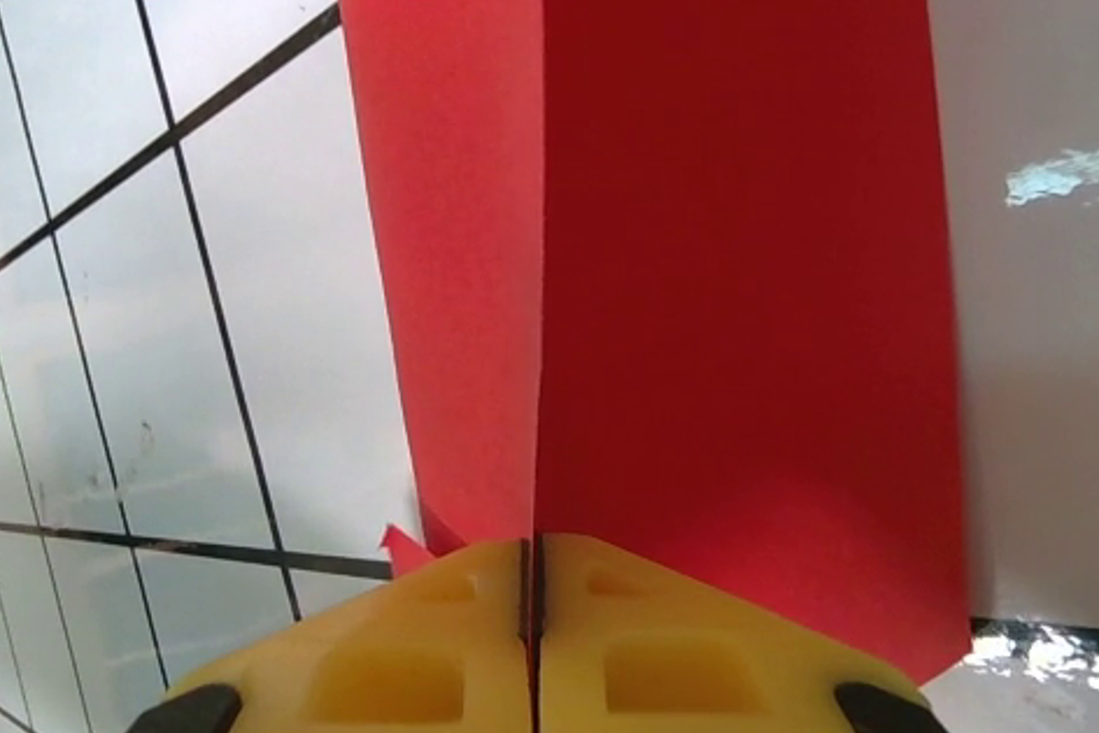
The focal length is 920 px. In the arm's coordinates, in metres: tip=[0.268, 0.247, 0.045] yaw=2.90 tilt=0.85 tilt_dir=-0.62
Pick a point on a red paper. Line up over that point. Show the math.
Red paper: pixel (739, 373)
Where the gripper would land: (708, 495)
Gap right in the image ≈ 0.004 m
Gap up in the image ≈ 0.016 m
Image right, in the arm's axes = (cos(yaw), sin(yaw)) = (cos(2.90), sin(2.90)) = (-0.971, 0.239)
Image up, in the arm's axes = (-sin(yaw), cos(yaw)) = (-0.239, -0.971)
Move = gap right * image right + gap up * image up = 0.004 * (-0.971, 0.239) + 0.016 * (-0.239, -0.971) = (-0.008, -0.015) m
Goal = tip + move = (0.268, 0.247) + (-0.008, -0.015) = (0.260, 0.232) m
Length of the move = sqrt((-0.008)^2 + (-0.015)^2) = 0.017 m
Lined up to begin with (within 0.02 m)? 0.017 < 0.02, so yes
